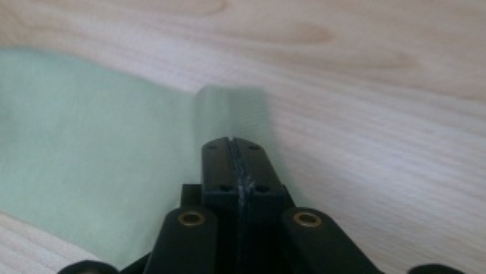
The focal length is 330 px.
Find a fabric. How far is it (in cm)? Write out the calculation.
Location: (61, 139)
Edge pixels: (74, 242), (106, 68)
Span in the image = sqrt((106 - 74)^2 + (242 - 68)^2) = 177 px
Physical span ≈ 7.9 cm
Distance = focal length * physical span / span in the image = 330 * 7.9 / 177 = 14.7 cm
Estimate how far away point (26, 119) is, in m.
0.14
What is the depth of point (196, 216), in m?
0.07
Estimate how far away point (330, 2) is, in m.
0.15
